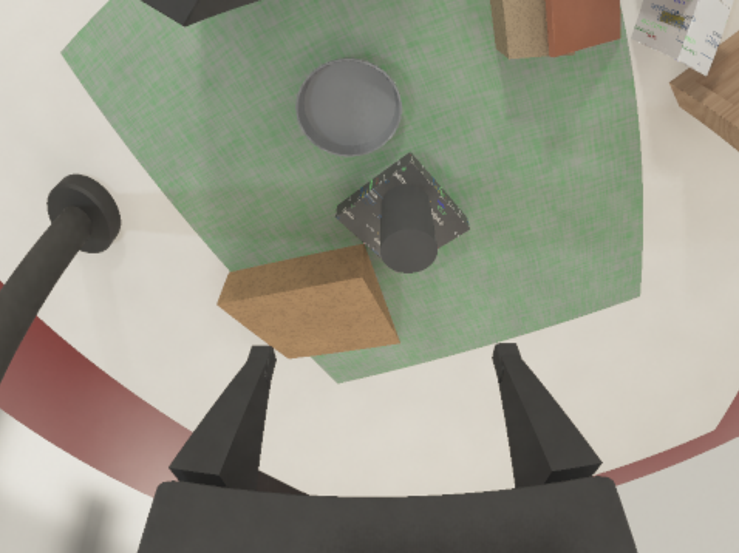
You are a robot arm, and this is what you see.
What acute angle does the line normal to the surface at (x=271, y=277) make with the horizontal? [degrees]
0 deg

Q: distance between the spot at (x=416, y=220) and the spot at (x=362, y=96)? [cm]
10.2 cm

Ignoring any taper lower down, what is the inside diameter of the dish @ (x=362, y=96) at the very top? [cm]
7.5 cm

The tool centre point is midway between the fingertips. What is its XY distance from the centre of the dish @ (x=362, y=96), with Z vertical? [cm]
3.7 cm

